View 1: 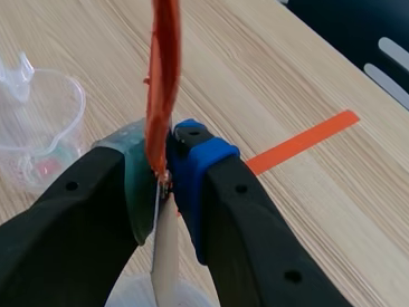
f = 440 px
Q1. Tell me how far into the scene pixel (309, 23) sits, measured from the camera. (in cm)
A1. 73.8cm

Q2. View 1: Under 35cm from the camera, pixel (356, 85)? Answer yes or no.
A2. no

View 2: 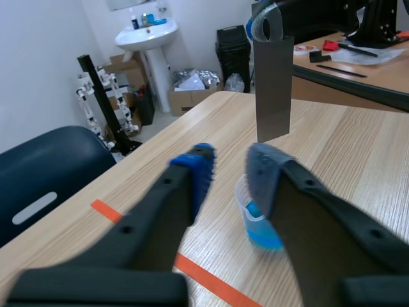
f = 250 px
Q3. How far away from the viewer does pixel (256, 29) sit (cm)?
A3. 21.2cm

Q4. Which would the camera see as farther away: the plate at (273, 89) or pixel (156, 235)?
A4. the plate at (273, 89)

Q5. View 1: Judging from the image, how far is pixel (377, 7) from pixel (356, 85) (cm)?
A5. 19.1cm

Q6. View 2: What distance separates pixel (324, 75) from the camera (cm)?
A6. 79.6cm

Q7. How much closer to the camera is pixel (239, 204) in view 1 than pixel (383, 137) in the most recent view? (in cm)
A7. 43.3cm

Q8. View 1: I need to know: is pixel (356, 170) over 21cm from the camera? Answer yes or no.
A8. yes

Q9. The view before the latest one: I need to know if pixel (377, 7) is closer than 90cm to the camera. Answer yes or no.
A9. yes

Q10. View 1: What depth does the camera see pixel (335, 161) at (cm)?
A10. 46.2cm

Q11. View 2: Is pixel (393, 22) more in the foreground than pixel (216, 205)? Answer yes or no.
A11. no

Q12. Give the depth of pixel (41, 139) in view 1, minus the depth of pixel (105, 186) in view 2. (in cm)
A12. -8.8cm

